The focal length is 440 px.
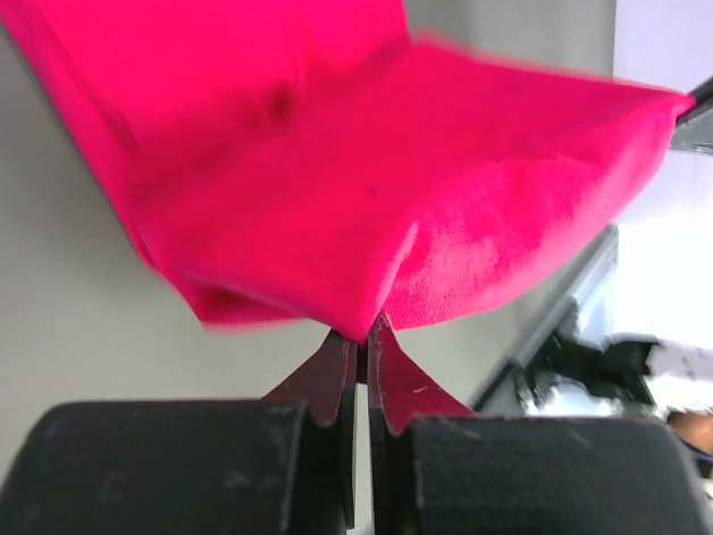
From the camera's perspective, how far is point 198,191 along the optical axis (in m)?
0.219

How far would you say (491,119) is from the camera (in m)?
0.219

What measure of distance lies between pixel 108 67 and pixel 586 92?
22.5 cm

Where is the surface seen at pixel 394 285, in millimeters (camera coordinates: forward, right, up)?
(154, 13, -6)

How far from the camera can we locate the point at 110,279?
0.698 ft

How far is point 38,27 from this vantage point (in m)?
0.170

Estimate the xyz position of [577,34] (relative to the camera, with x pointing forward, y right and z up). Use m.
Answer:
(0.524, 0.265, 0.279)

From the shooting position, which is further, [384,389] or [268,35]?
[268,35]

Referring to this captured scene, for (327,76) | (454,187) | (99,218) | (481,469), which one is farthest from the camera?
(327,76)

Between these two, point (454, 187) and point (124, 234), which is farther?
point (124, 234)

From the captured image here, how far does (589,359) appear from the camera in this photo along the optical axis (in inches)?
24.20

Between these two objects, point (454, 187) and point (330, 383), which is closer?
point (330, 383)

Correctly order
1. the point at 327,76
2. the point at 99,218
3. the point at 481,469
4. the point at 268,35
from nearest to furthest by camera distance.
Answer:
the point at 481,469
the point at 99,218
the point at 268,35
the point at 327,76

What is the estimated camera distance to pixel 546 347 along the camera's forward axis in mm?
638

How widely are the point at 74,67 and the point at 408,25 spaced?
22.7 centimetres

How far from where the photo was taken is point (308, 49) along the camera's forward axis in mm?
256

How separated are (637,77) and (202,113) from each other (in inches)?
26.63

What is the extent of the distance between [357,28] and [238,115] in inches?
4.10

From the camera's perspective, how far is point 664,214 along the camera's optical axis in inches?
28.64

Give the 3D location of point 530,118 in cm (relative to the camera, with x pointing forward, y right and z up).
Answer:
(21.3, 8.5, 7.2)

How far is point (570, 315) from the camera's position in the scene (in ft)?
2.235

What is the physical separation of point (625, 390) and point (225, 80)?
59.3cm

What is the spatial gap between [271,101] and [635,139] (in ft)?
0.604
